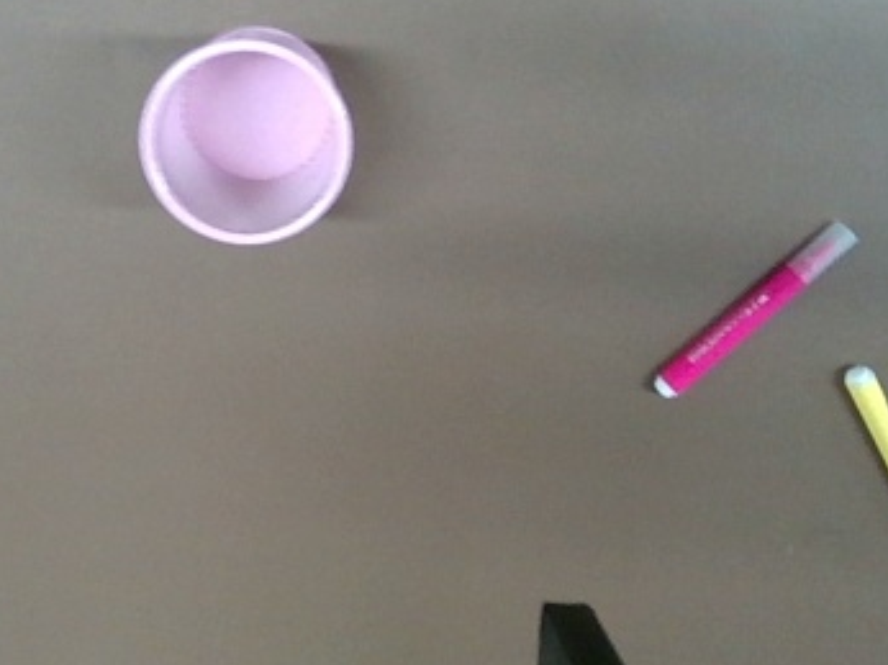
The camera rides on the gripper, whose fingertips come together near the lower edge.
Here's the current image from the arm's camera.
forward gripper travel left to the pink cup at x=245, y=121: 37.0 centimetres
